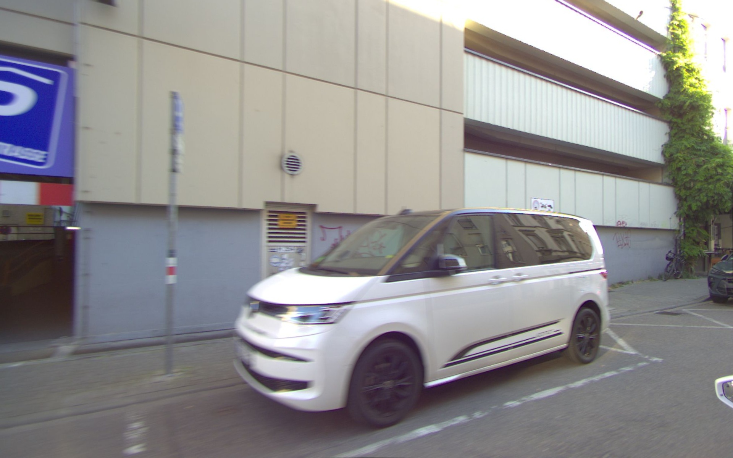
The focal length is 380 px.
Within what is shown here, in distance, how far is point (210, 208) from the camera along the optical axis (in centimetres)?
629

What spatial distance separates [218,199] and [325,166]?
6.59 feet

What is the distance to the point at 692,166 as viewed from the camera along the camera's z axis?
14.1m

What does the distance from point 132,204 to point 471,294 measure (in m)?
5.13

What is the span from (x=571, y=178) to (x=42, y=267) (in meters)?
17.0

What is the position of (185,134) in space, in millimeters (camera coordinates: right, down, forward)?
(-2904, -1471, 5928)

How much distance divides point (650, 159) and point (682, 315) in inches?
330

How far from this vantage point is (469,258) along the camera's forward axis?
13.6 feet

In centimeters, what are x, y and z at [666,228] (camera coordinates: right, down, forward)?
(1169, -13, 1478)

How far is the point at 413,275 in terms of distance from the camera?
334 cm

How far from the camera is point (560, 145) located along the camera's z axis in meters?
12.6

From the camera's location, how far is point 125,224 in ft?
18.6

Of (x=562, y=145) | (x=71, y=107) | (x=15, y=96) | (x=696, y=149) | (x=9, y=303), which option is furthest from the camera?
(x=696, y=149)

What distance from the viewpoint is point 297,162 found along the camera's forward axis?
6837mm

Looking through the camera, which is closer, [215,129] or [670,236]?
[215,129]

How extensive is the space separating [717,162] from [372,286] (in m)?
16.9

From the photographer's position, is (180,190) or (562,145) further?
(562,145)

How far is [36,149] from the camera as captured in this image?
515 cm

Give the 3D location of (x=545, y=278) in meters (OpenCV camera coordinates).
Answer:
(2.05, 0.52, 4.38)

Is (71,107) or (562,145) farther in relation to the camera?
(562,145)

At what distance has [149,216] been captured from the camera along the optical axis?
5831mm

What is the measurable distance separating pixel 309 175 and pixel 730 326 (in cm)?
834

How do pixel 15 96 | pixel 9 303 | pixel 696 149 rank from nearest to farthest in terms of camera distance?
pixel 15 96
pixel 9 303
pixel 696 149
